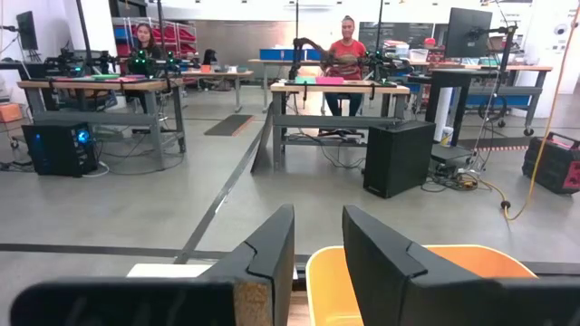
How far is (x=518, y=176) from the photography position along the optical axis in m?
2.819

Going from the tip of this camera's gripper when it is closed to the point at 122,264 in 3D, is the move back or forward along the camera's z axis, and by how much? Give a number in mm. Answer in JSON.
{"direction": "forward", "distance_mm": 1500}

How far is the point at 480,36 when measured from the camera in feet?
9.043

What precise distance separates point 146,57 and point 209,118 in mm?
1995

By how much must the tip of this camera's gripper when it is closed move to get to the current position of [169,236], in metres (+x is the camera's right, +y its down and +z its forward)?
(-0.791, 0.434, 1.752)

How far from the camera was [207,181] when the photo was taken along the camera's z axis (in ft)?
8.596

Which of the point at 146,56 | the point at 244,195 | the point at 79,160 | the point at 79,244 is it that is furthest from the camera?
the point at 146,56

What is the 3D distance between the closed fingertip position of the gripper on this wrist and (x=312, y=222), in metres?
1.988

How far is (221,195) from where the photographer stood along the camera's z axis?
2400 millimetres

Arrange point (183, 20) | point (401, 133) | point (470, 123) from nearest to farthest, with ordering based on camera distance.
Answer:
point (401, 133) → point (470, 123) → point (183, 20)

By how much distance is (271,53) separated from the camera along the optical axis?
199.12 inches

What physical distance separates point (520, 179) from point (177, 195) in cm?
311.0

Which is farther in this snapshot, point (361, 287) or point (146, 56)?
point (146, 56)

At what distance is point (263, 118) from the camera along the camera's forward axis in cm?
492.8

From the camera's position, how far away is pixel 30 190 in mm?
2427

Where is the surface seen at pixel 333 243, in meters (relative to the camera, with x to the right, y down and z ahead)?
(0.259, 0.484, 1.835)

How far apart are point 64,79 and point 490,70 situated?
4058mm

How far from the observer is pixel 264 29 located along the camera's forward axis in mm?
5205

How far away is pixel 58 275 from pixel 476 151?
3691 millimetres

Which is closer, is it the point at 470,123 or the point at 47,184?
the point at 47,184

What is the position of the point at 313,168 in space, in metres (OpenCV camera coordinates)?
(0.206, 0.031, 2.959)

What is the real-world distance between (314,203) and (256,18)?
4.107m

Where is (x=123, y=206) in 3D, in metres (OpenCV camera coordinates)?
(-1.272, 0.310, 2.195)

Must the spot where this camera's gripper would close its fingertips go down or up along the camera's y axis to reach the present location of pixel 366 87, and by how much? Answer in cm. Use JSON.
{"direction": "up", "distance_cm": 68.2}

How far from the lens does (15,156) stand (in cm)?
306.2

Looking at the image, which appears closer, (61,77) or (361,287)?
(361,287)

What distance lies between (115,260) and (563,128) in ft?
17.875
